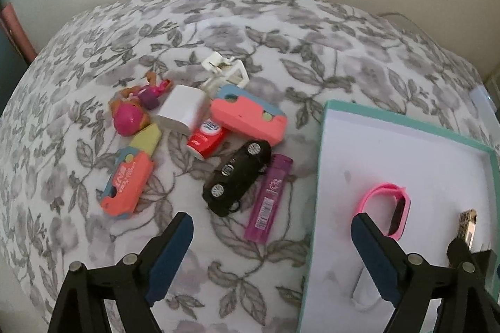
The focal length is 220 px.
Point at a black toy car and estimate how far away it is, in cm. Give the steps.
Position in the image: (233, 177)
Endpoints: (211, 210), (261, 140)
Size in pixels = √((261 − 211)² + (210 − 140)²) = 86 px
Actual size ≈ 6.9 cm
Distance from the camera = focal length × actual size ÷ size in pixels = 220 × 6.9 ÷ 86 = 17.7 cm
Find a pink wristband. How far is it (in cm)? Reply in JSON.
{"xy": [387, 188], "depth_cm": 17.6}
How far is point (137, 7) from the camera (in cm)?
33.2
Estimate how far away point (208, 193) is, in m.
0.16
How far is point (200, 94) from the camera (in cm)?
20.1
